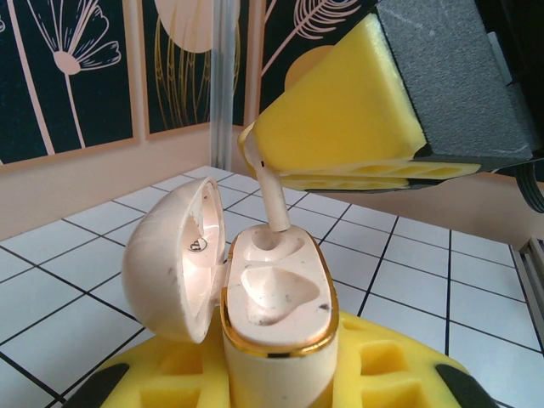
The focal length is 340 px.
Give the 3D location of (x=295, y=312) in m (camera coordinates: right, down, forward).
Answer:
(0.005, 0.020, 0.062)

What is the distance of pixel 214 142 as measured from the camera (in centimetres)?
89.6

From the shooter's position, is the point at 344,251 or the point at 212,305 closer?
the point at 212,305

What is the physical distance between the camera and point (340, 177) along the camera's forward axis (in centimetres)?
11.3

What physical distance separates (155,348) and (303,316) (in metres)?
0.033

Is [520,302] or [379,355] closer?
[379,355]

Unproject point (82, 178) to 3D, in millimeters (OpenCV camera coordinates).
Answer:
(-328, -49, 585)

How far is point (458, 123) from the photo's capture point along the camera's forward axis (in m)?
0.078

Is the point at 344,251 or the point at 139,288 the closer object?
the point at 139,288

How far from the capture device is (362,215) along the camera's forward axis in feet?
2.251

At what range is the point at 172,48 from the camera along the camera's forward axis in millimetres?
691

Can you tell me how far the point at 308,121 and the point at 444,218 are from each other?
73.5cm

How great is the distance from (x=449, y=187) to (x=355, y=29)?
715 millimetres

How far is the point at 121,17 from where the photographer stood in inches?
22.58

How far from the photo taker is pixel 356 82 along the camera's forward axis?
0.076 meters

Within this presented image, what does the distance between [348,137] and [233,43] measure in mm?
821

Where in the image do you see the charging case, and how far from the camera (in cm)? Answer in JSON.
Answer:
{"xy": [277, 340], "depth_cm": 5.4}

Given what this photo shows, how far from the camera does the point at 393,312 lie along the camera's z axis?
42.2 centimetres
